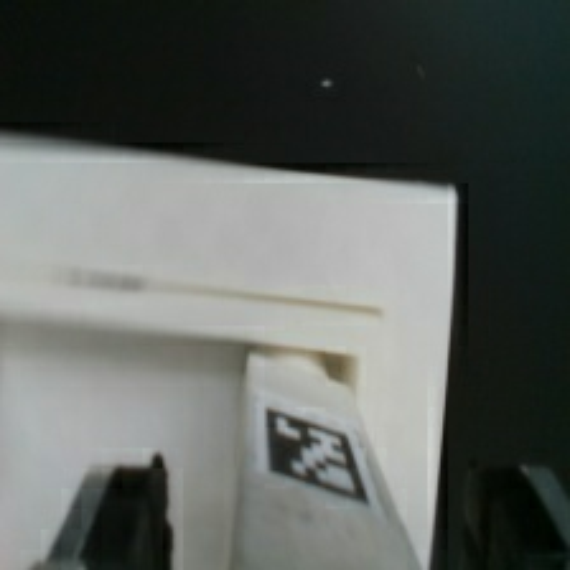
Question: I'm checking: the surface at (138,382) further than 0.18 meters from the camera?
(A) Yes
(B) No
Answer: B

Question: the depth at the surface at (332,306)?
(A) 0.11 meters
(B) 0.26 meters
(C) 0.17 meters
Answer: A

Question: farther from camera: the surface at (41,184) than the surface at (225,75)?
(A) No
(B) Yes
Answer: A

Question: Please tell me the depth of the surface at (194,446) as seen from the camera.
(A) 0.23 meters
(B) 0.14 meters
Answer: B

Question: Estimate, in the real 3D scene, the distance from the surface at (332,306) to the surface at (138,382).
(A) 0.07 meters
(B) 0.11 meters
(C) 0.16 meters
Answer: A

